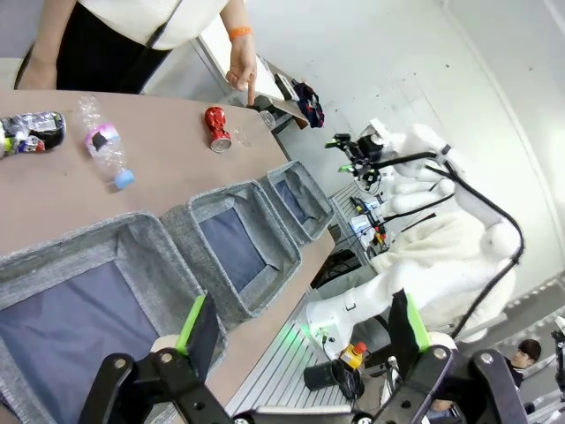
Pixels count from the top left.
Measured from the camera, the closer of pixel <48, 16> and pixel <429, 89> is pixel <48, 16>.
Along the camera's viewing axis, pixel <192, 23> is five hundred eighty-eight millimetres out.
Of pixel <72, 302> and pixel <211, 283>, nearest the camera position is pixel <72, 302>.
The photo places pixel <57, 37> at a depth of four hundred nineteen millimetres.
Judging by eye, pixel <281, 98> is one thousand five hundred eighty-four millimetres from the camera.
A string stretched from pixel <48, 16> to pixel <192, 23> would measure three hundred fifteen millimetres.
